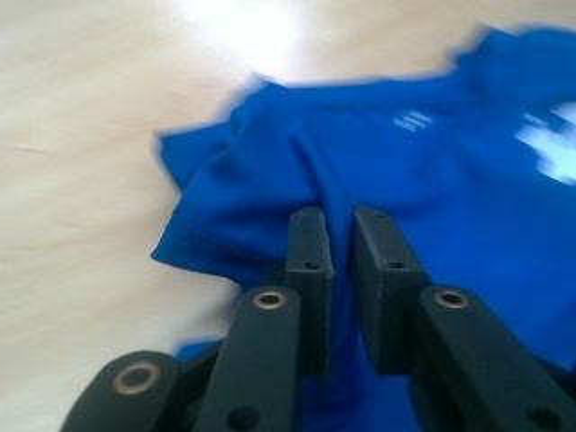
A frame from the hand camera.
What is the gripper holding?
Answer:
It is pinching a fold of blue cloth between its fingers.
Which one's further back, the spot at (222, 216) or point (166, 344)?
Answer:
point (166, 344)
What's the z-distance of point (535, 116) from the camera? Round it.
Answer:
17 centimetres
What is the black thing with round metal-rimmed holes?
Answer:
A robot gripper
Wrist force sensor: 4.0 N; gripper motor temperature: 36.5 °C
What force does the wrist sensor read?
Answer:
The wrist force sensor reads 4.0 N.
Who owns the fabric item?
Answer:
I can't tell from the photo who owns it.
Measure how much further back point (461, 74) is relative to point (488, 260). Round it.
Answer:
6 centimetres
